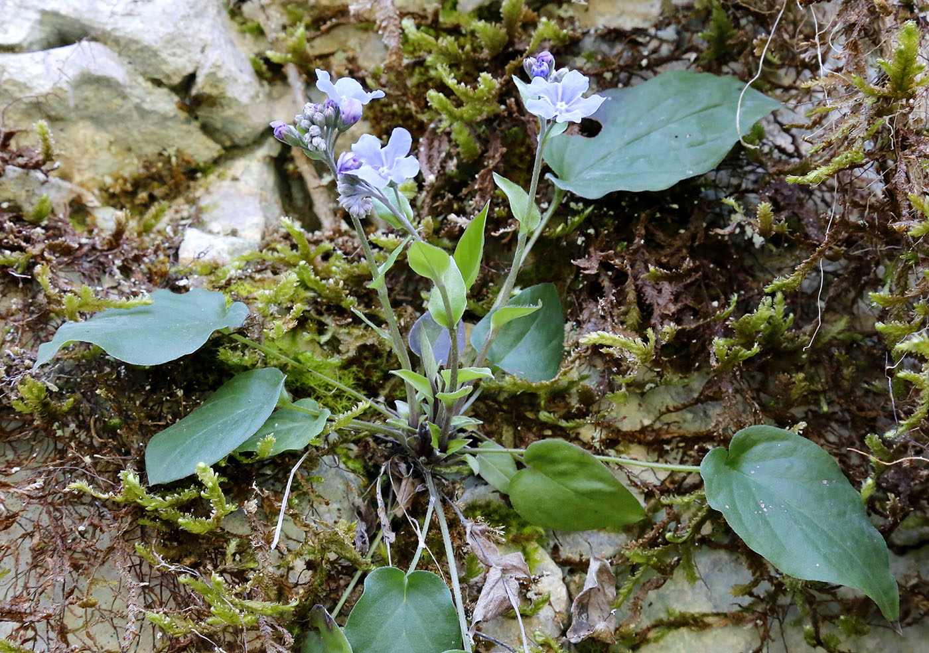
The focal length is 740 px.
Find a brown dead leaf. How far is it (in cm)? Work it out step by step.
Position in the image: (594, 604)
Edge pixels: (589, 636), (602, 558)
Apparent span = √((602 − 589)² + (636 − 558)²) = 79 px
True span ≈ 2.4 cm
Distance from the camera = focal length × true span ÷ apparent span = 740 × 2.4 ÷ 79 = 22.5 cm
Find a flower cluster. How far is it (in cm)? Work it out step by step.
Position in the image: (557, 91)
Edge pixels: (523, 63), (588, 115)
Apparent span = √((588 − 523)² + (115 − 63)²) = 83 px
True span ≈ 2.3 cm
Distance from the camera = focal length × true span ÷ apparent span = 740 × 2.3 ÷ 83 = 20.5 cm
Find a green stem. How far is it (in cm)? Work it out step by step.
Position in the image: (599, 458)
Edge pixels: (460, 448), (698, 469)
Apparent span = √((698 − 460)² + (469 − 448)²) = 239 px
True span ≈ 7.1 cm
Distance from the camera = focal length × true span ÷ apparent span = 740 × 7.1 ÷ 239 = 22.0 cm
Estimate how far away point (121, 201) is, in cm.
30.6
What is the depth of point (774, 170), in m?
0.267
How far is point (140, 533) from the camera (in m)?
0.225
